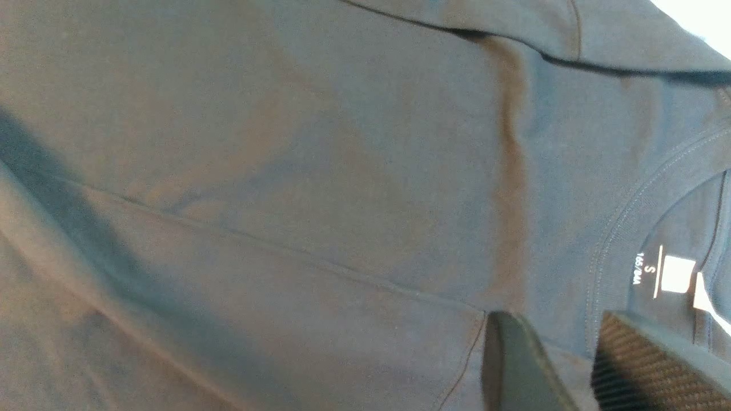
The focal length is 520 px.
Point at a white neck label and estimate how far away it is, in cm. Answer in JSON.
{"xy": [677, 274], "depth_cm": 30.7}
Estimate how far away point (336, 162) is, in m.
0.286
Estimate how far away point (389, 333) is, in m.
0.283
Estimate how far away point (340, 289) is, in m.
0.281
